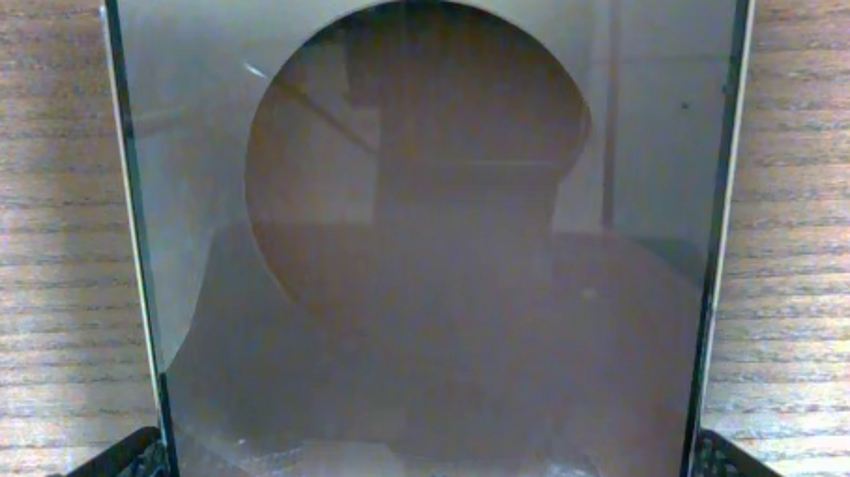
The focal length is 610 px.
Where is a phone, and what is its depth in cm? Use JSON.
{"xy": [429, 92], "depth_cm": 8.0}
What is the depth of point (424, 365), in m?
0.091
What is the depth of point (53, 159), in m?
0.086
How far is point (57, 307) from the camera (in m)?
0.092
